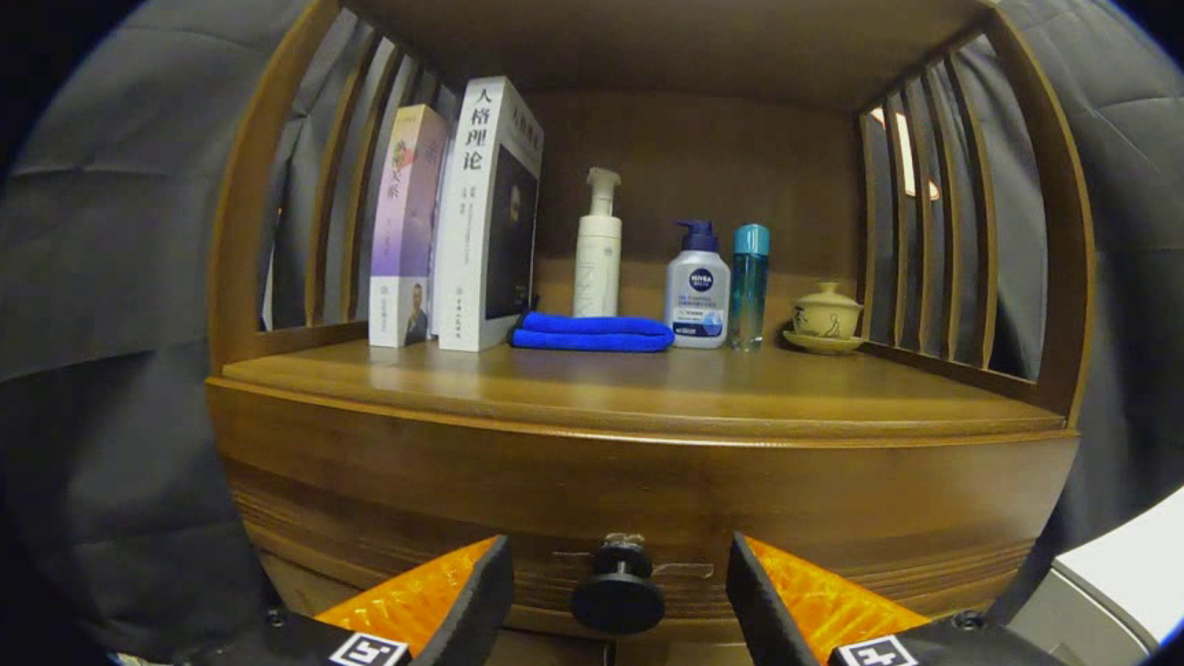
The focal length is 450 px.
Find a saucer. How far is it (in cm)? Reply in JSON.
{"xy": [824, 345], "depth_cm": 42.5}
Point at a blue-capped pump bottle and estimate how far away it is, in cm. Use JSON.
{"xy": [698, 289], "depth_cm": 41.2}
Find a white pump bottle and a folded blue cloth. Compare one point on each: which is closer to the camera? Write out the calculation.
White pump bottle: pixel (596, 247), depth ≈ 42.2 cm
Folded blue cloth: pixel (592, 327), depth ≈ 37.2 cm
Depths: 37.2 < 42.2
Closer: folded blue cloth
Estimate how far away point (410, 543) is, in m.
0.195
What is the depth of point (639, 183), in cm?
50.9
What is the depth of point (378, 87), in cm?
30.0
